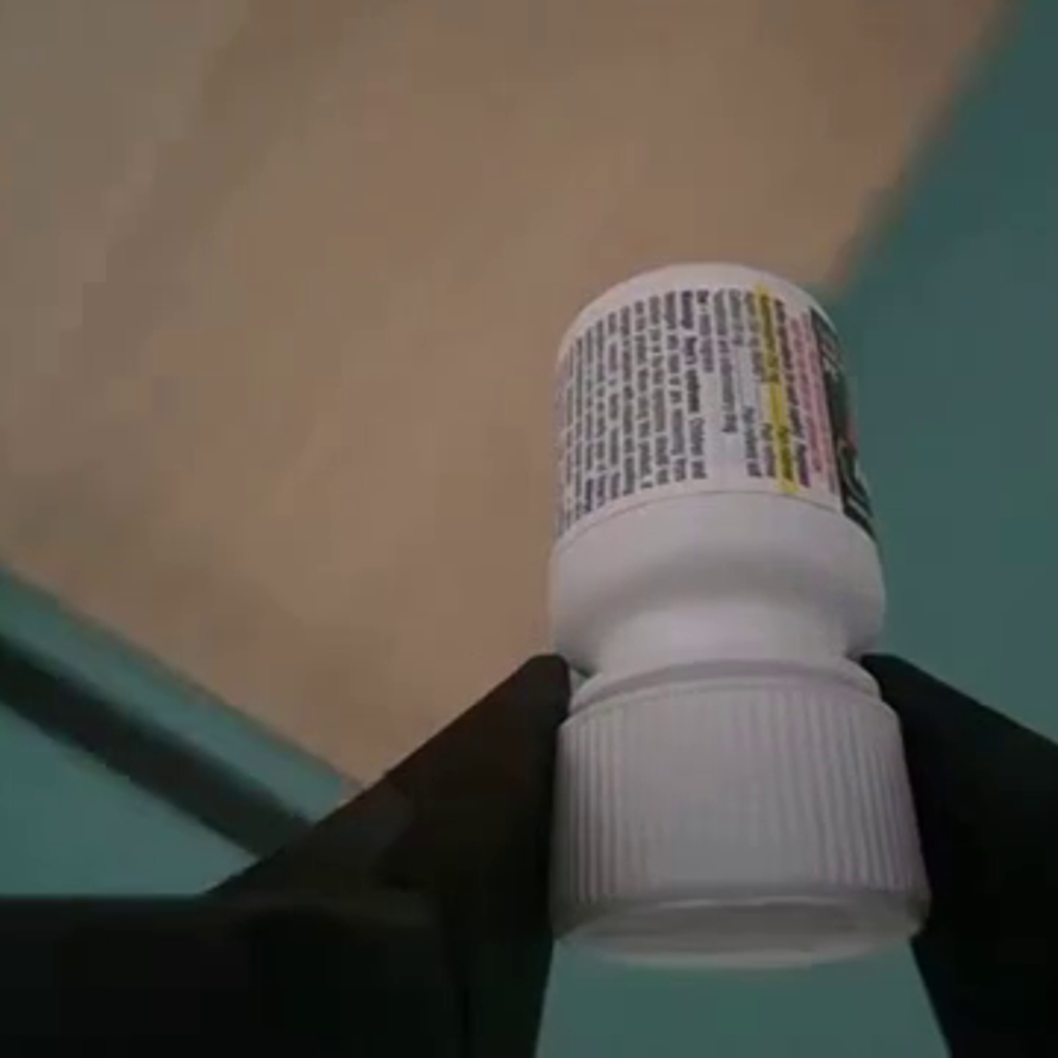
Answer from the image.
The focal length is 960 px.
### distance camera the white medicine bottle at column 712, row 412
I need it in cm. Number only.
9.6

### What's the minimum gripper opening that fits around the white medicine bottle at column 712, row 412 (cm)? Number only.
3.3

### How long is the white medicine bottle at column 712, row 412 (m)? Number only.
0.072

